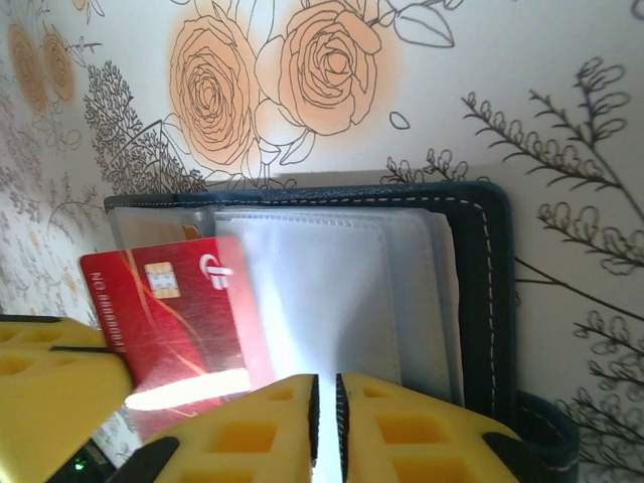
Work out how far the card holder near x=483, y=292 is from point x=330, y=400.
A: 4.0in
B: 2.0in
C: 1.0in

B

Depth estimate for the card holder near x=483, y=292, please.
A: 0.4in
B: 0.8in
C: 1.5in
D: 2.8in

D

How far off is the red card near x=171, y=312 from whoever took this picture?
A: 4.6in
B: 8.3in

A

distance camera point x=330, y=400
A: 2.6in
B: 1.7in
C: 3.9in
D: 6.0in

C

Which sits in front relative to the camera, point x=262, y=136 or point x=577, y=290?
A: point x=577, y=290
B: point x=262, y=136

A

